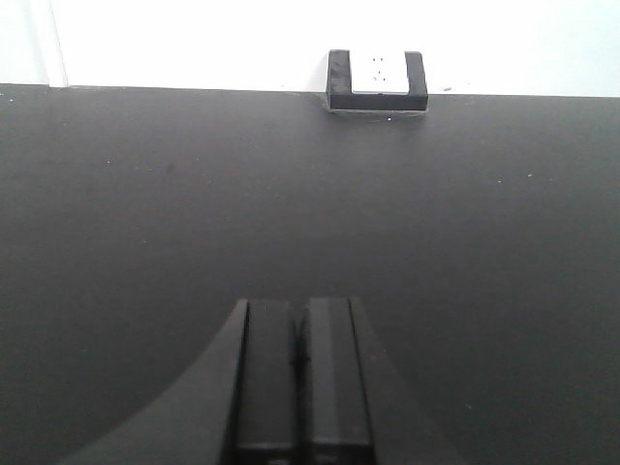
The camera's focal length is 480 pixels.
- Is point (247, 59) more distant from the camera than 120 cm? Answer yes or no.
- no
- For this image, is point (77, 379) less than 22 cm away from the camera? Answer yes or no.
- no
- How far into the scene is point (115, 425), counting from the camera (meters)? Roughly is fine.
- 0.26 m
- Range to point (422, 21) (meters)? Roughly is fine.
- 0.74 m
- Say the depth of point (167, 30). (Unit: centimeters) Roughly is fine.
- 75 cm
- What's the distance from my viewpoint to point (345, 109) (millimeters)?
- 720 mm
